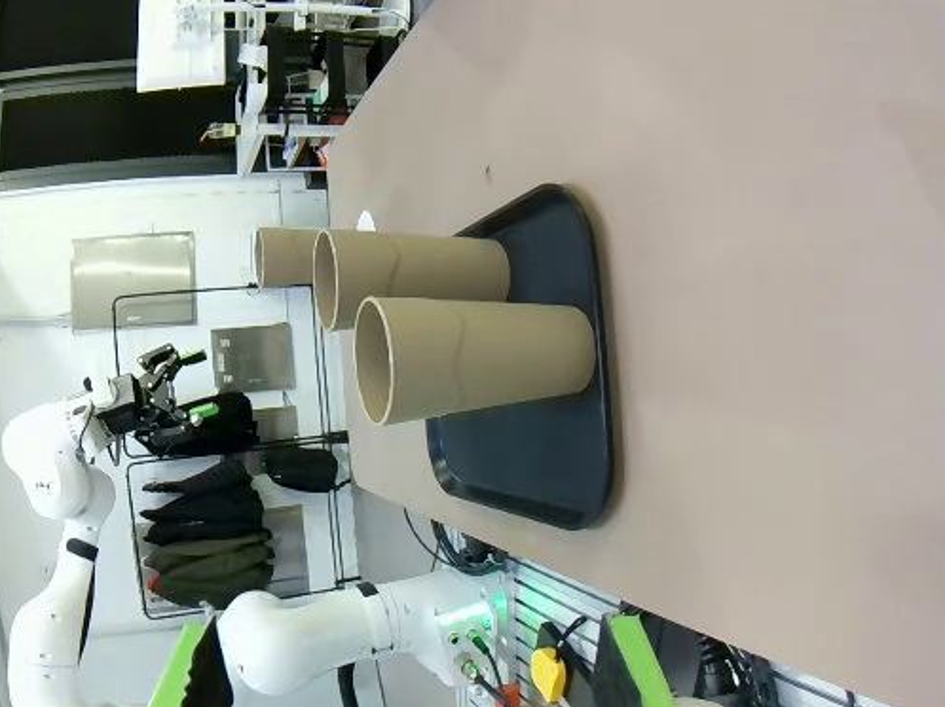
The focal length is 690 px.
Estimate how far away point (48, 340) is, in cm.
374.0
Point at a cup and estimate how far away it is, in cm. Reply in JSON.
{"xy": [357, 264], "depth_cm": 54.2}
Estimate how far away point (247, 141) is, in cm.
321.0
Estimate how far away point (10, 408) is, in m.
3.676
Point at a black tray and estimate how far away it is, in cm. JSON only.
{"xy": [534, 459], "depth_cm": 58.4}
